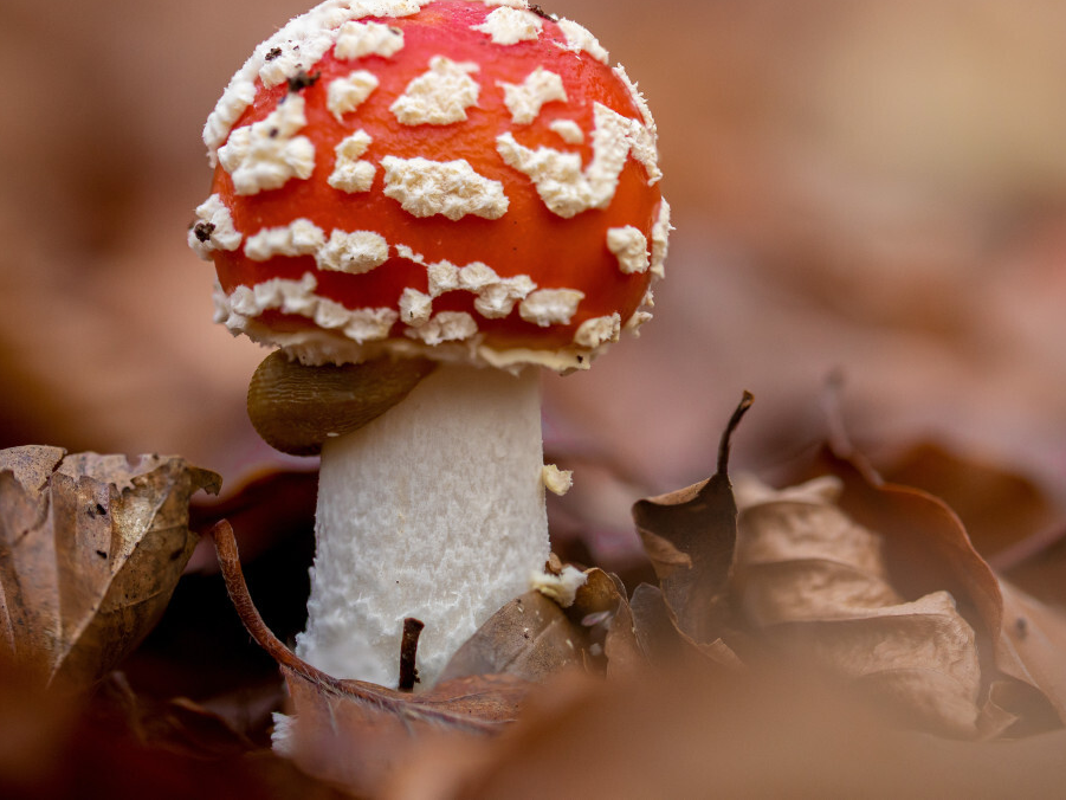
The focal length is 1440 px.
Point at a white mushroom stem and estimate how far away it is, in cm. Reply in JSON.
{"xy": [427, 523], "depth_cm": 18.1}
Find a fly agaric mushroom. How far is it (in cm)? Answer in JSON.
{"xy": [425, 281], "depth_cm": 16.3}
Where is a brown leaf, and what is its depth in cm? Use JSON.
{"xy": [43, 557], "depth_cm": 15.8}
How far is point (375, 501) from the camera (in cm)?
18.1
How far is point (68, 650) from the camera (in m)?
0.16
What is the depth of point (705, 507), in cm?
18.8
